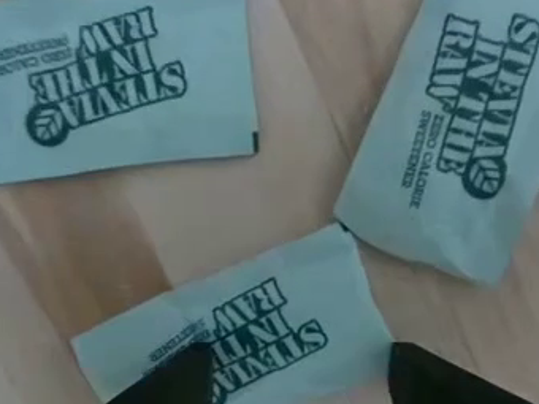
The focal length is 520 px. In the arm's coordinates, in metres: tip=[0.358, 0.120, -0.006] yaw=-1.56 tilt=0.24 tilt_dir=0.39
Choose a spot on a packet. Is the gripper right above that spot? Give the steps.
Packet: pixel (257, 344)
Spot straight below the gripper: (308, 365)
Gap right in the image ≈ -0.011 m
Gap up in the image ≈ 0.005 m
Image right, in the arm's axes = (cos(yaw), sin(yaw)) = (cos(-1.56), sin(-1.56)) = (0.011, -1.000)
Image up, in the arm's axes = (-sin(yaw), cos(yaw)) = (1.000, 0.011)
Move = gap right × image right + gap up × image up = -0.011 × (0.011, -1.000) + 0.005 × (1.000, 0.011) = (0.005, 0.011) m
Target = tip + move = (0.358, 0.120) + (0.005, 0.011) = (0.363, 0.131) m
Distance to move = √(0.005² + 0.011²) = 0.012 m
Lined up (within 0.02 m)? 0.012 < 0.02, so yes
